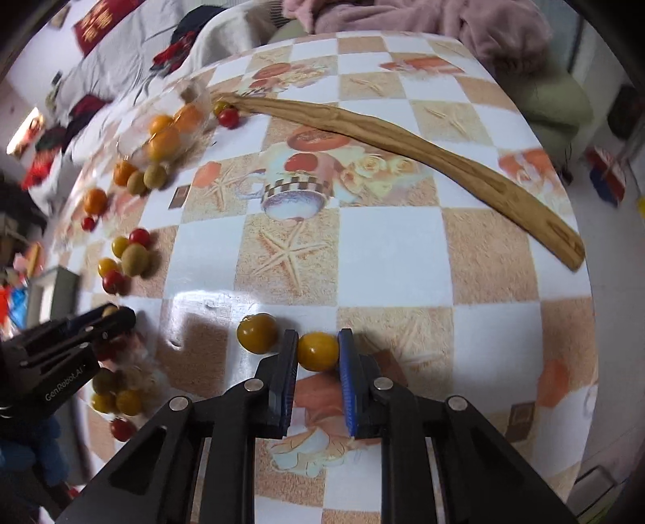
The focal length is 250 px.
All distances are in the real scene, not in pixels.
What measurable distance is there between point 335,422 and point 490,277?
122mm

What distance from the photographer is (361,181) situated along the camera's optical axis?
6.23 inches

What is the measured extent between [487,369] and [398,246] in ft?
0.296

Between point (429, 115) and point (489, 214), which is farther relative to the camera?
point (429, 115)

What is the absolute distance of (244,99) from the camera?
216 mm

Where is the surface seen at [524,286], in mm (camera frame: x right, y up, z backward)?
(130, -7, -114)

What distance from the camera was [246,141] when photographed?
7.77 inches

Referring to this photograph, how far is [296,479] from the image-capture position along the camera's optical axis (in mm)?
109

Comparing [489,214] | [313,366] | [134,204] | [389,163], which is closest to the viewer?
[313,366]

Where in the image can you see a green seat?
(552,96)

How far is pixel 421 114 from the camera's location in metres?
0.169

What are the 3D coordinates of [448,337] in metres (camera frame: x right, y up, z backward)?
(0.072, -0.034, -0.118)

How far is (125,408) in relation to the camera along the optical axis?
126 mm

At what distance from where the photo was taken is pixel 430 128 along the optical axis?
0.163 meters

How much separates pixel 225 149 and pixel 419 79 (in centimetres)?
21.6

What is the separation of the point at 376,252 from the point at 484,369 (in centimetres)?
9.4

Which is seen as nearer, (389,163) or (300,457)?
(300,457)

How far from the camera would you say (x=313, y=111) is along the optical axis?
180mm
